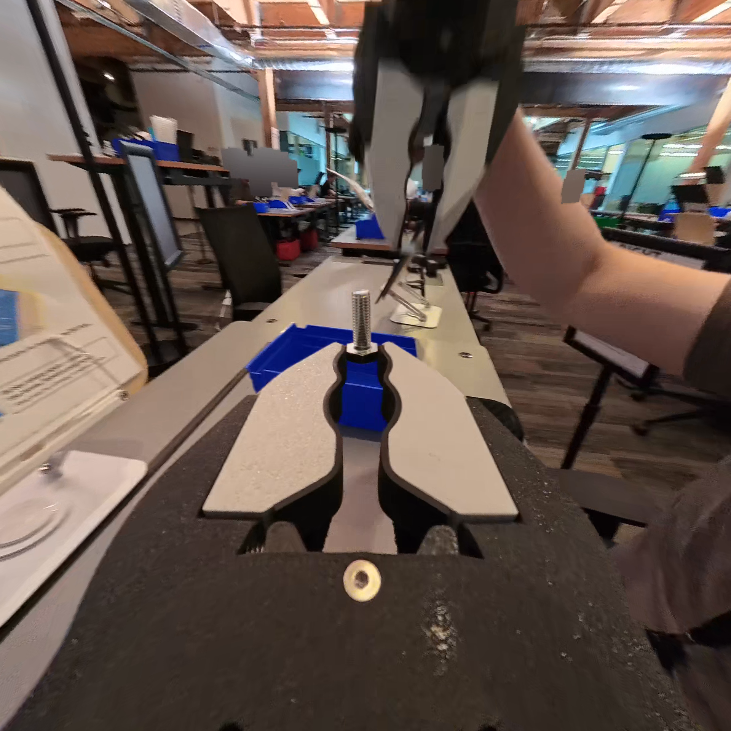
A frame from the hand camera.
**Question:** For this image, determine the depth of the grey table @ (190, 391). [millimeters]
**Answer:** 626 mm

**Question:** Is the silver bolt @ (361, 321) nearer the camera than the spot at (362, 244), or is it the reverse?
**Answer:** The silver bolt @ (361, 321)

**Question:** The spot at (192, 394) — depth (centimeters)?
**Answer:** 61.9 cm

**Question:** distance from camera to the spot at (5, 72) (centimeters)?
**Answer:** 336.6 cm

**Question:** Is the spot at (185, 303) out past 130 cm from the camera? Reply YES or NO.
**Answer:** YES

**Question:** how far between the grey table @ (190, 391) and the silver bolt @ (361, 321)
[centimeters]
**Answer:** 61.8 cm

